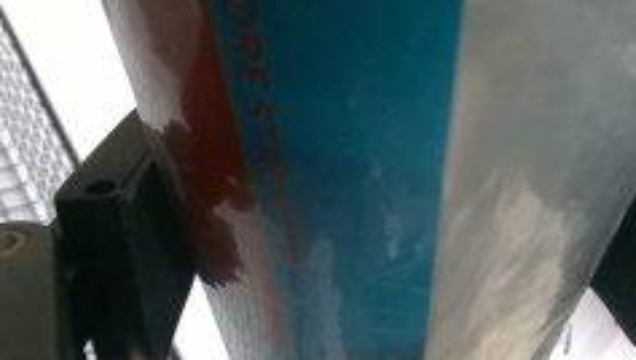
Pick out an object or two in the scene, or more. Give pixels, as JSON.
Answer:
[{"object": "packet", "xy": [411, 135]}]

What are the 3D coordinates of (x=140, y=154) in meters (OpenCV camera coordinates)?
(-0.025, -0.004, 0.086)

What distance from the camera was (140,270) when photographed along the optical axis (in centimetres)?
8.0

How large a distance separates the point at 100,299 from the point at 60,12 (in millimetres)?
403

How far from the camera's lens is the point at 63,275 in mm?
73

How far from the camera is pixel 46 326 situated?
2.46 inches

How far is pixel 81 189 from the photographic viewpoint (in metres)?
0.078

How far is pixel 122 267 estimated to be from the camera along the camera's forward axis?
79mm

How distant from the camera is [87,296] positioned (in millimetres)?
80

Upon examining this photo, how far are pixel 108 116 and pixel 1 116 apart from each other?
62 mm

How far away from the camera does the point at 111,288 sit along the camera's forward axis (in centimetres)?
8.1

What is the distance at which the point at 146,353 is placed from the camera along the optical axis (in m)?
0.084

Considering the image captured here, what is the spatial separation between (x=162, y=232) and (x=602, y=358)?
0.458 metres

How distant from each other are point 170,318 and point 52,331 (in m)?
0.029

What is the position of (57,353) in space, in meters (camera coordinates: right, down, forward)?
(-0.026, 0.017, 0.059)
